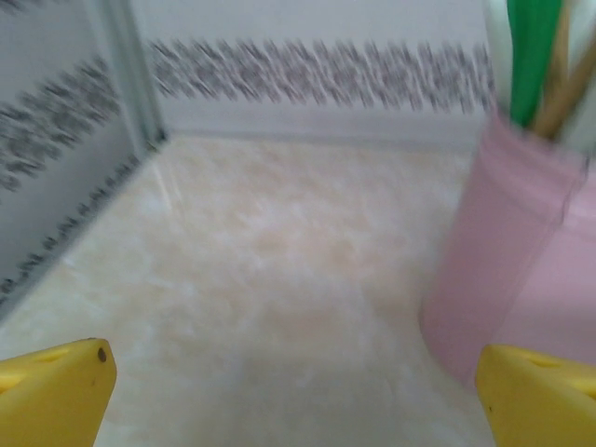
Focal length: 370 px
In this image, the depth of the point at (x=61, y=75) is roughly 387 mm.
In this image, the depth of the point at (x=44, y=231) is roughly 383 mm.
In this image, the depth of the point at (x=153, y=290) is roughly 291 mm.
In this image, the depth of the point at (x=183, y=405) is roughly 221 mm.
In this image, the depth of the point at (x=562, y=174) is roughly 129 mm.
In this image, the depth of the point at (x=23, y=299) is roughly 288 mm.
